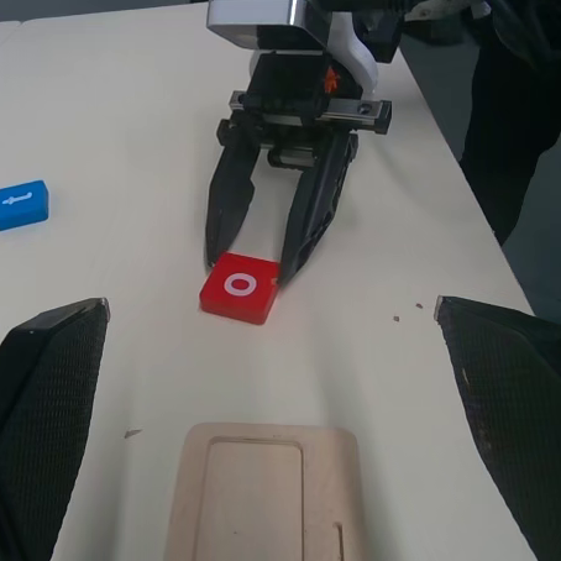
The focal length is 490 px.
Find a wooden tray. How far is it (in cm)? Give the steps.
Position in the image: (267, 494)
Edges: (174, 493), (361, 493)
Apparent span = 361 − 174 = 187 px
True span ≈ 6.7 cm
Depth = focal length × true span / apparent span = 490 × 6.7 / 187 = 17.6 cm
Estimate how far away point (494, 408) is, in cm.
8.3
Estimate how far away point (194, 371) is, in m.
0.216
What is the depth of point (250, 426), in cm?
19.3
